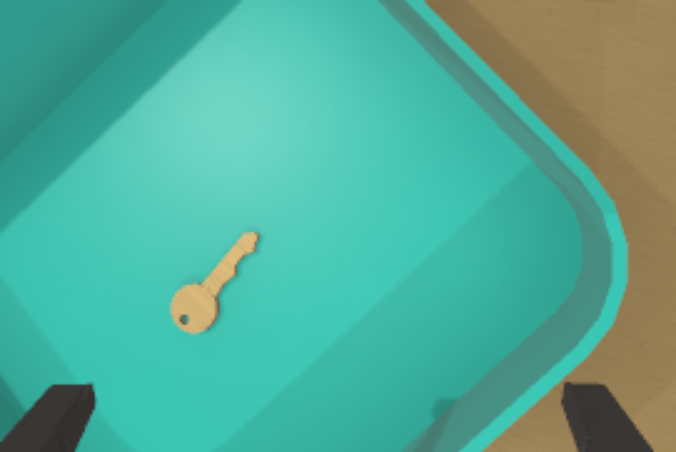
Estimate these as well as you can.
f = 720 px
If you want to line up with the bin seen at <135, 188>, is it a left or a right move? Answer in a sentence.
To grasp the bin seen at <135, 188>, the jaws have to slide left.
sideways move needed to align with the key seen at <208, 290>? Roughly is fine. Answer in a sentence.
Centering the tool tip on the key seen at <208, 290> calls for a sideways translation of 5 centimeters left.
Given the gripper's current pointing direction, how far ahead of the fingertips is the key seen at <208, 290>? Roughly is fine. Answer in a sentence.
Projected onto the approach axis, the distance from the fingertips to the key seen at <208, 290> comes to 12 centimeters.
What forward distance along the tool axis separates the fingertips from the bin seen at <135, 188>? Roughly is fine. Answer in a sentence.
In the pointing direction, the distance still to close between the jaws and the bin seen at <135, 188> is 15 centimeters.
